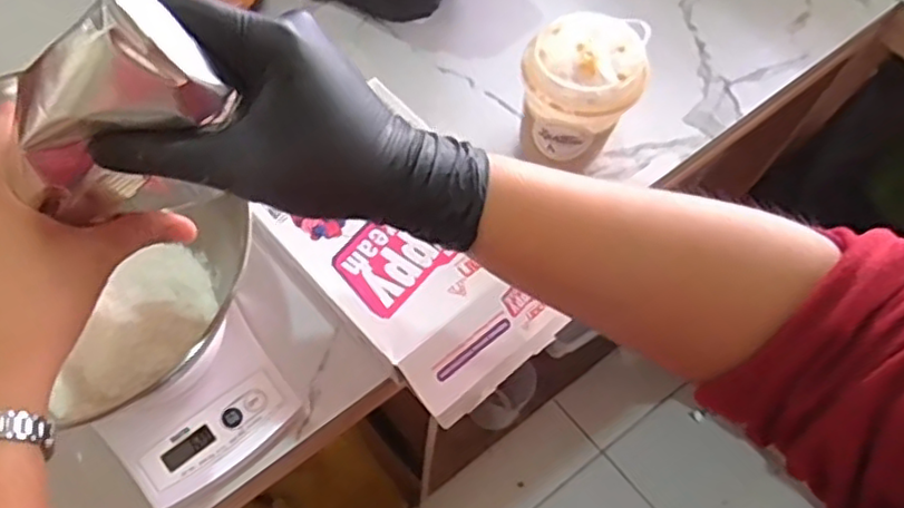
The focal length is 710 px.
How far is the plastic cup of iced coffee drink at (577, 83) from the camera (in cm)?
55.3
